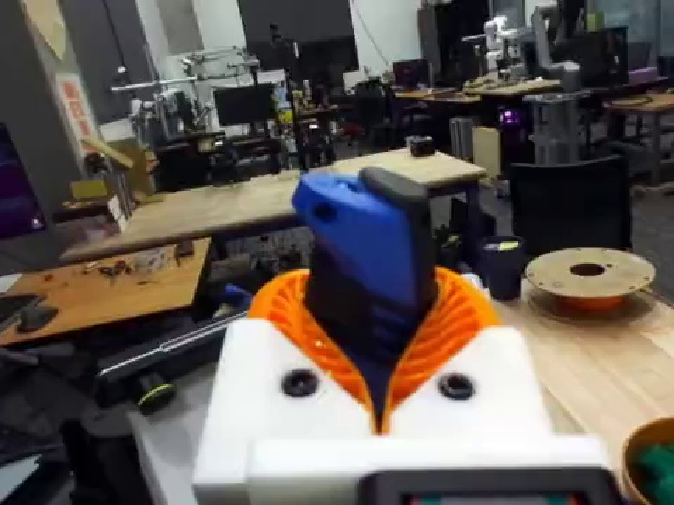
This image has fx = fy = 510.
Prompt: How far does the surface at (282, 212) lie from the point of view of this shot? Answer in metres.
Response: About 2.33 m.

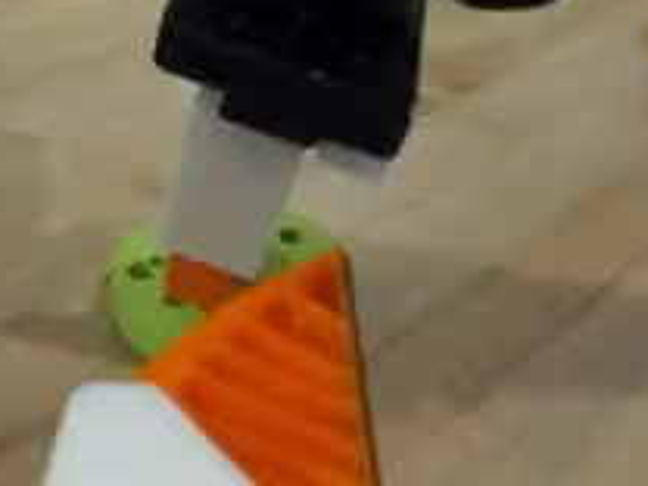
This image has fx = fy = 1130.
Prompt: How far does the surface at (456, 275) lie from the point of view of this shot? Answer in metres.
Response: About 0.46 m.

